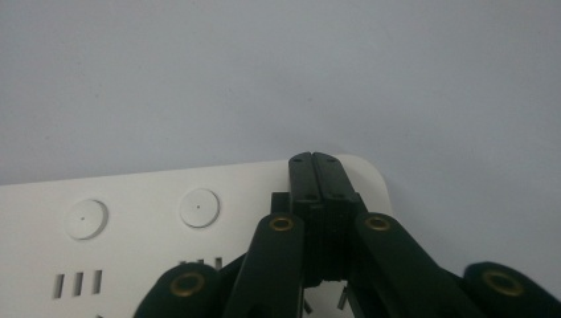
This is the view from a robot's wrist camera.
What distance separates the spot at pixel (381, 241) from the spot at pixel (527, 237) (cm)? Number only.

12.7

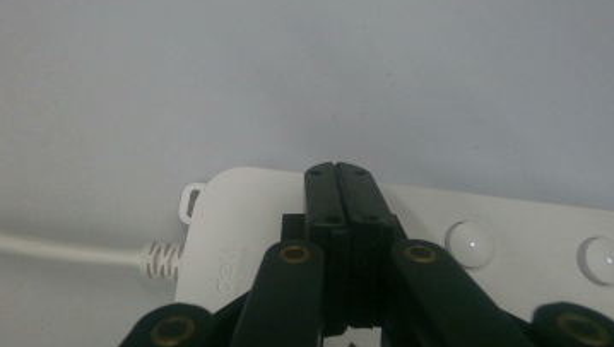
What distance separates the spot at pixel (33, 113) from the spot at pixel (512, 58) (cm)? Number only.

21.4

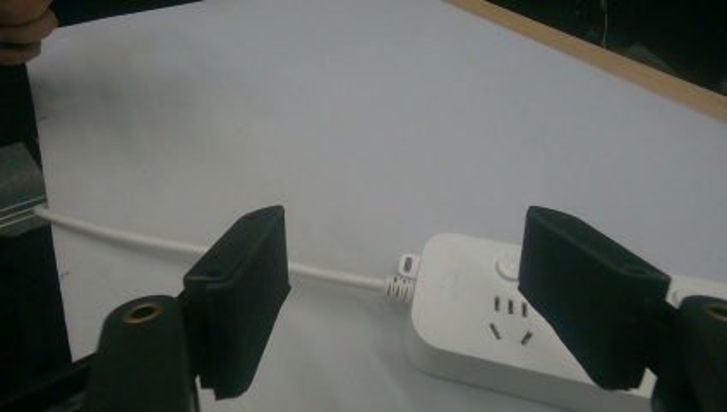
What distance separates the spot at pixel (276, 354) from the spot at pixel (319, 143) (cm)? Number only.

17.3

